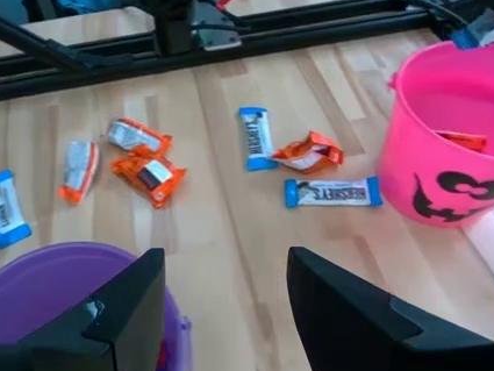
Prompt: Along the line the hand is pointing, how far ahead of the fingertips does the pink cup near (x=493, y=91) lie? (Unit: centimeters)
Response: Something like 27.4 centimeters.

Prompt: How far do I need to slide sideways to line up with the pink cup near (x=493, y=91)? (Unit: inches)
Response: From here, 10.4 inches right.

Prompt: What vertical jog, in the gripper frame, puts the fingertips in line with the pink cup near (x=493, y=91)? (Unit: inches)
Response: Move the gripper 1.2 inches up.

